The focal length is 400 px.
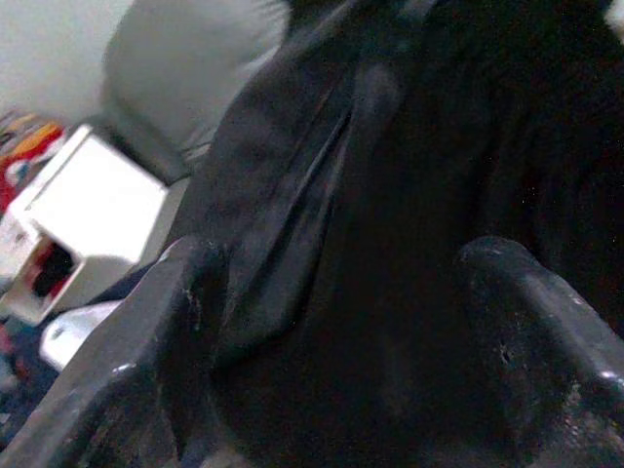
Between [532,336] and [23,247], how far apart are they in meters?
1.018

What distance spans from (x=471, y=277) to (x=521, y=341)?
21 millimetres

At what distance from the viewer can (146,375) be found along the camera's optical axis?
0.186 feet

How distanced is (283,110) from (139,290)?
0.075 metres

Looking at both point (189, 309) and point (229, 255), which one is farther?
point (229, 255)

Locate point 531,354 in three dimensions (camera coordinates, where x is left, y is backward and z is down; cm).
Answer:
(-3.7, -6.7, 2.0)

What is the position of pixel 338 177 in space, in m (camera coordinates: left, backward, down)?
(-0.007, -0.123, -0.018)

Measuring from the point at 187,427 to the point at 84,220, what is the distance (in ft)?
3.294

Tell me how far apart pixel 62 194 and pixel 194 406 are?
3.389 feet

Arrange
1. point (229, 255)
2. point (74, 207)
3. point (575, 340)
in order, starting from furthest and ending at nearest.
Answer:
1. point (74, 207)
2. point (229, 255)
3. point (575, 340)

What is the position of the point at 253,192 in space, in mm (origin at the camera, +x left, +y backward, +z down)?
(19, -119, -13)

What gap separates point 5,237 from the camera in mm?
846

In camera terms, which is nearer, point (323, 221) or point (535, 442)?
point (535, 442)

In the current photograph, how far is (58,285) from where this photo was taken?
37.51 inches

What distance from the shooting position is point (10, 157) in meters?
1.113

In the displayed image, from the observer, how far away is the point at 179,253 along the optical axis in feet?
0.261

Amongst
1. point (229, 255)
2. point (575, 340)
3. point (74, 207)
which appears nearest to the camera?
point (575, 340)

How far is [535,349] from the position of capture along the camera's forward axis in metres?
0.065

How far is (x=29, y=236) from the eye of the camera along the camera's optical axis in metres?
0.836

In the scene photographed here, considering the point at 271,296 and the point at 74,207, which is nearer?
the point at 271,296

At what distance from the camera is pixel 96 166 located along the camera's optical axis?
1.020 metres

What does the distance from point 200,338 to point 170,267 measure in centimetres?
1.5

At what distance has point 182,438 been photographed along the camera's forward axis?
6.9 centimetres
